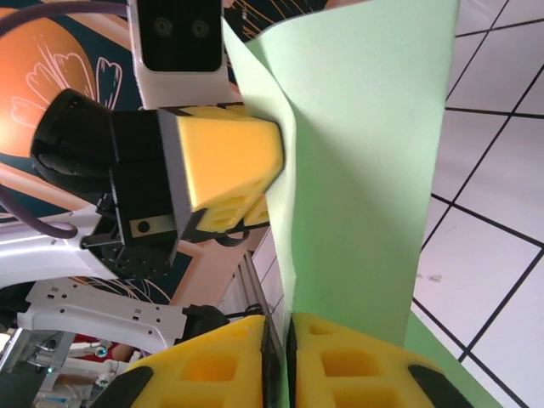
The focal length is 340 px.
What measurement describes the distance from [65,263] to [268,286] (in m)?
0.39

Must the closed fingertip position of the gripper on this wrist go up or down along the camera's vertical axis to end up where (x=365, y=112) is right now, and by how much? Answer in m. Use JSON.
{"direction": "up", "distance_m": 0.061}

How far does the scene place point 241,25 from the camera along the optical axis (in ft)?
2.17

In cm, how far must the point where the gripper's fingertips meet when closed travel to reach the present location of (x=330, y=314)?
2.4

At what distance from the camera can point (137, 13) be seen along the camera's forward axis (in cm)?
15.2

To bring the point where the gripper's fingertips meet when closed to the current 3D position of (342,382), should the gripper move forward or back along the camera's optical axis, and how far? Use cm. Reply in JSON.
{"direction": "back", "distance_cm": 3.5}

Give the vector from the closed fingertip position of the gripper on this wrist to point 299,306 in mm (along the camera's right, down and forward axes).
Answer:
(7, -2, 17)

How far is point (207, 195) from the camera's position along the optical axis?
0.11 metres

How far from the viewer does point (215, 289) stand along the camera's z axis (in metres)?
0.84

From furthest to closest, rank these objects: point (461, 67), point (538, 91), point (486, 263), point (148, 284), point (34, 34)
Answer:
point (148, 284) > point (34, 34) > point (461, 67) > point (538, 91) > point (486, 263)

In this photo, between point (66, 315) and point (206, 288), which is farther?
point (206, 288)

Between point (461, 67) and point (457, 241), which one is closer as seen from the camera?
point (457, 241)

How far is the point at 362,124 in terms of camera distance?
0.09m

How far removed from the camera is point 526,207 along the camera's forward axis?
27.2cm

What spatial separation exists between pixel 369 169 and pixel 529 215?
24.8 cm

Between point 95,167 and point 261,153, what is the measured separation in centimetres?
16.1

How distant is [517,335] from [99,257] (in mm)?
336

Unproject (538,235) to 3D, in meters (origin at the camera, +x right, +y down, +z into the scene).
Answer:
(0.205, 0.021, 0.256)

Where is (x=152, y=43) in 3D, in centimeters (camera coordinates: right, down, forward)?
(-5.7, -7.8, 16.0)

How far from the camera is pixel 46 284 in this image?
1.357 feet

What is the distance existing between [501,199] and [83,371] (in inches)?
55.98

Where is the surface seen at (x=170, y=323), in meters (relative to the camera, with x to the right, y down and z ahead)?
(-0.142, 0.162, 0.468)

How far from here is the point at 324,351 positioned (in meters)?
0.07

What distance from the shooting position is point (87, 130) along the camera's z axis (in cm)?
21.5

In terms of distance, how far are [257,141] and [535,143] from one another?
0.30 m

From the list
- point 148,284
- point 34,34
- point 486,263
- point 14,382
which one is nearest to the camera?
point 486,263

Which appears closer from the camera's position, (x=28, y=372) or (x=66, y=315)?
(x=66, y=315)
